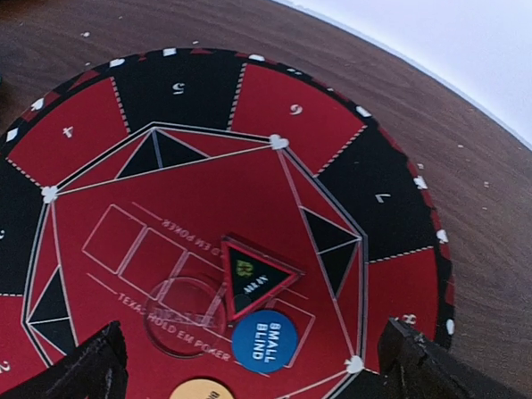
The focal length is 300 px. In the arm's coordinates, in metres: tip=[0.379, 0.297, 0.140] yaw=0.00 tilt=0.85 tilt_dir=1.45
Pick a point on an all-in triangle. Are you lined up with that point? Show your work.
All-in triangle: pixel (255, 276)
Spot straight below the gripper: (233, 327)
Error right in the picture ≈ 0.017 m
Error up in the picture ≈ 0.039 m
Picture right, in the arm's axes = (cos(yaw), sin(yaw)) = (cos(0.00), sin(0.00)) = (1.000, 0.000)
Picture up, in the arm's axes = (-sin(yaw), cos(yaw)) = (0.000, 1.000)
Move = error right * picture right + error up * picture up = 0.017 * (1.000, 0.000) + 0.039 * (0.000, 1.000) = (0.017, 0.039) m
New position = tip + move = (0.379, 0.297) + (0.017, 0.039) = (0.396, 0.336) m
Distance to move = sqrt(0.017^2 + 0.039^2) = 0.043 m
Lined up (within 0.02 m)? 0.043 >= 0.02, so no
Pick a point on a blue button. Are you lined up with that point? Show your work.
Blue button: pixel (265, 338)
Spot straight below the gripper: (233, 327)
Error right in the picture ≈ 0.024 m
Error up in the picture ≈ -0.009 m
Picture right, in the arm's axes = (cos(yaw), sin(yaw)) = (cos(0.00), sin(0.00)) = (1.000, 0.000)
Picture up, in the arm's axes = (-sin(yaw), cos(yaw)) = (0.000, 1.000)
Move = error right * picture right + error up * picture up = 0.024 * (1.000, 0.000) + (-0.009) * (0.000, 1.000) = (0.024, -0.009) m
New position = tip + move = (0.379, 0.297) + (0.024, -0.009) = (0.403, 0.288) m
Distance to move = sqrt(0.024^2 + (-0.009)^2) = 0.026 m
Lined up (within 0.02 m)? 0.026 >= 0.02, so no
